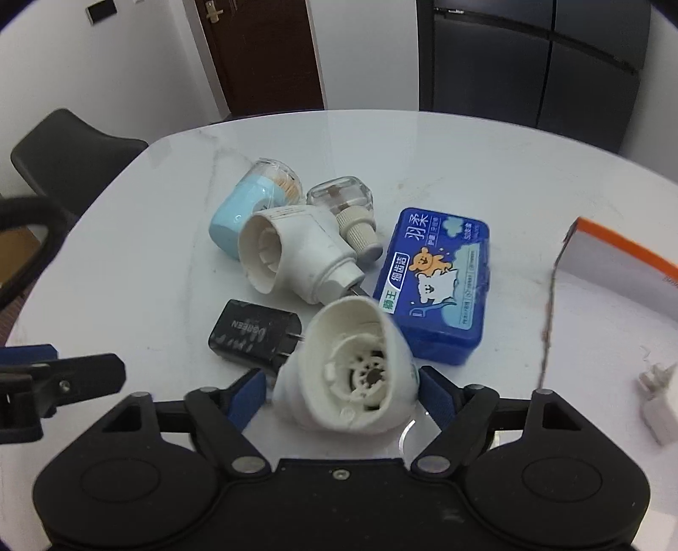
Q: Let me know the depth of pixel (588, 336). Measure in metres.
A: 0.155 m
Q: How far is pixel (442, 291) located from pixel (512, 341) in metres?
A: 0.058 m
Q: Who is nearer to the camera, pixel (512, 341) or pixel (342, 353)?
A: pixel (342, 353)
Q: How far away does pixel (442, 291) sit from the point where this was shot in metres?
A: 0.153 m
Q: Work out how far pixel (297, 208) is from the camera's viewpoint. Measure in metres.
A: 0.171 m
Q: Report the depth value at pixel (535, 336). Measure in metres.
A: 0.164 m
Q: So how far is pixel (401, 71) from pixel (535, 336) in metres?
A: 1.007 m
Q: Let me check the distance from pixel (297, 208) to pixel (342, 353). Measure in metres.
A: 0.089 m
